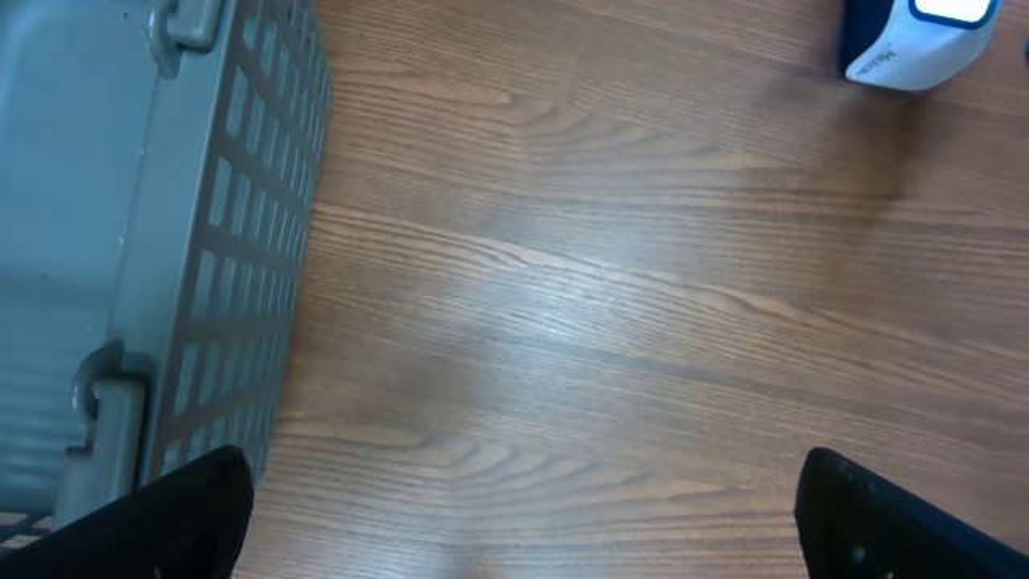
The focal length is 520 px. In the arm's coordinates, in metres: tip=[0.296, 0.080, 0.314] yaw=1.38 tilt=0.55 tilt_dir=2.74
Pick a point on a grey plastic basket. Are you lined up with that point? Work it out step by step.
Grey plastic basket: at (163, 113)
Where the gripper would land: (463, 364)
Offset right in the image ~ -0.108 m
Offset up in the image ~ 0.096 m
Image right, in the arm's axes = (cos(yaw), sin(yaw)) = (cos(1.38), sin(1.38)) = (0.190, 0.982)
Image up, in the arm's axes = (-sin(yaw), cos(yaw)) = (-0.982, 0.190)
Move = offset right * image right + offset up * image up = -0.108 * (0.190, 0.982) + 0.096 * (-0.982, 0.190) = (-0.115, -0.088) m
Goal = tip + move = (0.296, 0.080) + (-0.115, -0.088) = (0.181, -0.008) m
Distance to move = sqrt((-0.115)**2 + (-0.088)**2) = 0.145 m
Lined up (within 0.02 m)? 0.145 >= 0.02, so no
